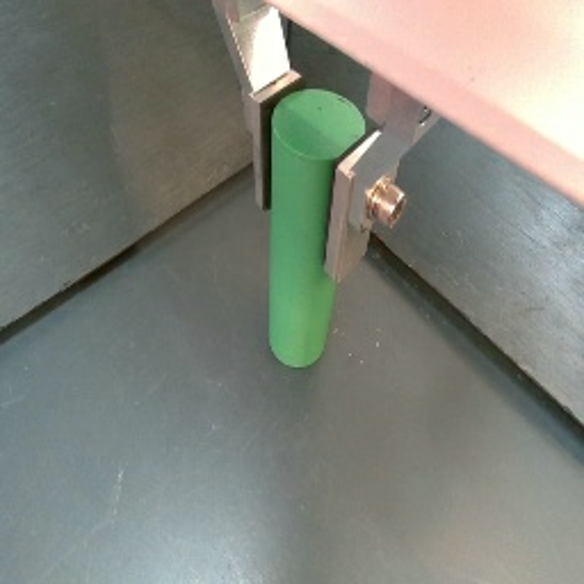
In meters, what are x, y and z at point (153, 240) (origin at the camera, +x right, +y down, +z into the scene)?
(-0.084, -0.026, 0.229)

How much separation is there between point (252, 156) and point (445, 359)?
0.534 ft

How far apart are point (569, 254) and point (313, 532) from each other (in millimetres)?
160

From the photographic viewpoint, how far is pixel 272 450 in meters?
0.170

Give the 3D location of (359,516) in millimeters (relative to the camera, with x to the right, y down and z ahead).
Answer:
(33, 74, 158)

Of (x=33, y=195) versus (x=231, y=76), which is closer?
(x=33, y=195)

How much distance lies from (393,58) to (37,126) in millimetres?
197

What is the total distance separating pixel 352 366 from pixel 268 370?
46 millimetres

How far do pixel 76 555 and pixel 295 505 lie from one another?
0.303ft

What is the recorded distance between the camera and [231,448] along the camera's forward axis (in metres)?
0.170

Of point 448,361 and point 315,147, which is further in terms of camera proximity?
point 448,361

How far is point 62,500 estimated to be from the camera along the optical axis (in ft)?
0.511

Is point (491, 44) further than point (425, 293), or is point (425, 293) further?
point (425, 293)

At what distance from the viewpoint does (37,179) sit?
0.190 meters

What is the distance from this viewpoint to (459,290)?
0.652 ft

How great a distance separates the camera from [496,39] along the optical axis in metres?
0.060

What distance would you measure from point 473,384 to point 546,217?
0.074m

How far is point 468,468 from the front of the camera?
17.0 centimetres

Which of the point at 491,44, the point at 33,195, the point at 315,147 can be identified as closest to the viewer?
the point at 491,44

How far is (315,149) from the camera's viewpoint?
11.9cm

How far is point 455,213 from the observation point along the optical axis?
0.664ft

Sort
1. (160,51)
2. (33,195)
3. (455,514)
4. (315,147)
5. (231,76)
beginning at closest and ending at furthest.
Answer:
(315,147) → (455,514) → (33,195) → (160,51) → (231,76)

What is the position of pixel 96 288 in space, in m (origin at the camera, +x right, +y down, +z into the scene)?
(-0.111, -0.003, 0.210)
